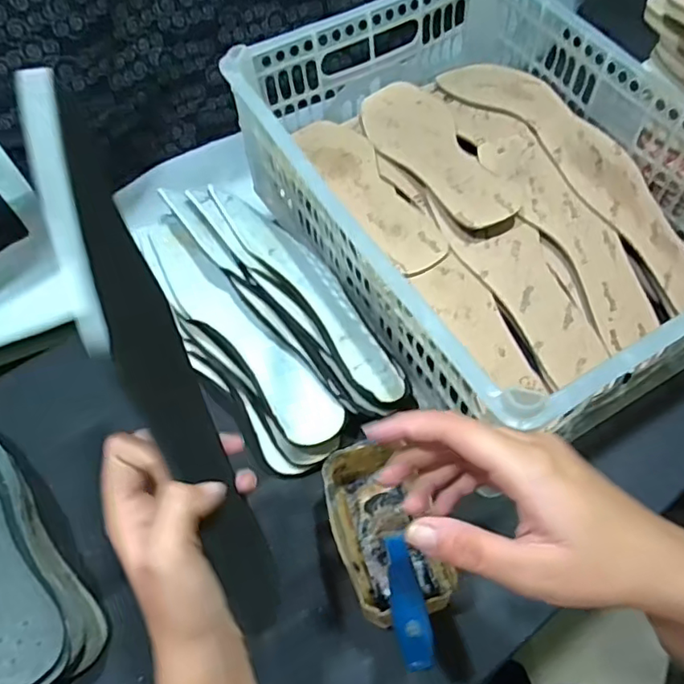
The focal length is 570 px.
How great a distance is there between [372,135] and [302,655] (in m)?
0.479

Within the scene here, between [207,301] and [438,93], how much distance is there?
33.5cm

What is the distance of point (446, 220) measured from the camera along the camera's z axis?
499mm

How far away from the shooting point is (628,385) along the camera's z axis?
18.84 inches

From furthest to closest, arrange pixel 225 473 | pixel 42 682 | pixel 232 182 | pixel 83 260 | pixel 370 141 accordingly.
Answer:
1. pixel 232 182
2. pixel 370 141
3. pixel 42 682
4. pixel 225 473
5. pixel 83 260

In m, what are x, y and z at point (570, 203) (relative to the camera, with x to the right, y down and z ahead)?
(0.201, -0.119, 0.506)

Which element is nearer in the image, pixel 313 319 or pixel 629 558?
pixel 629 558

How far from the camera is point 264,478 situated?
18.97 inches

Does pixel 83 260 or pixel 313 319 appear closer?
pixel 83 260

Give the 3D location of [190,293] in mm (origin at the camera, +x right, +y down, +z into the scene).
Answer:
(-136, -41, 539)

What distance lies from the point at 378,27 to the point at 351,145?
0.405ft

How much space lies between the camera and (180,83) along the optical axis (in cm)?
70.6

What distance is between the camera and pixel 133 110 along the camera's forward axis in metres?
0.685

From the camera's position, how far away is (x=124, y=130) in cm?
68.9

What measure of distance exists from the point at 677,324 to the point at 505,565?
259 millimetres

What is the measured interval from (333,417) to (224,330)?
0.128 meters

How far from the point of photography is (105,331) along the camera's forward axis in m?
0.251

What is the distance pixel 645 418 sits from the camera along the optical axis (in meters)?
0.481

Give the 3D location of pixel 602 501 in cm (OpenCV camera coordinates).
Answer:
(10.8, 6.6, 22.4)

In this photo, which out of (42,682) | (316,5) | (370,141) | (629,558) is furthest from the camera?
(316,5)

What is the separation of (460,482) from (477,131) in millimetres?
404

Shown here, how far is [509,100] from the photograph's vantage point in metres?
0.589
